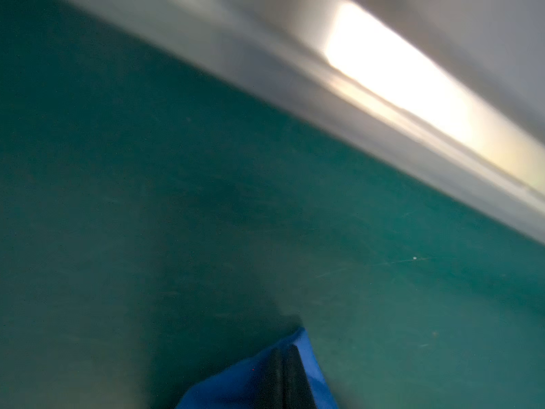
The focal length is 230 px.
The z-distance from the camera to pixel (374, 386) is 107 mm.
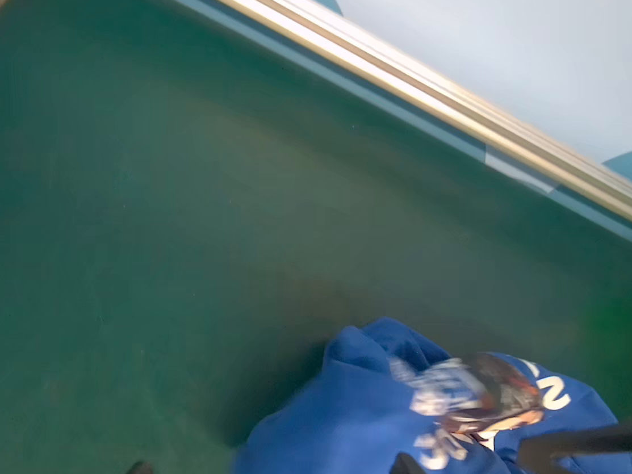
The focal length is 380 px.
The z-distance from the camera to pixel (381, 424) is 229 mm.
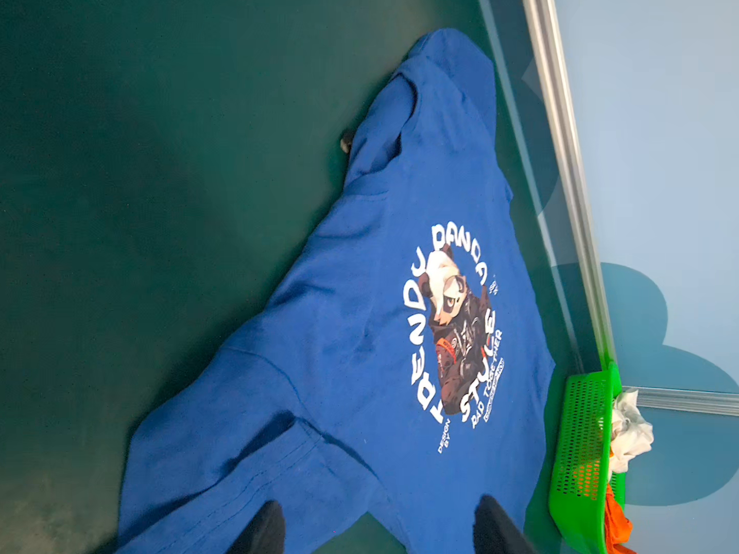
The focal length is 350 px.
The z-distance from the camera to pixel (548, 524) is 593 mm.
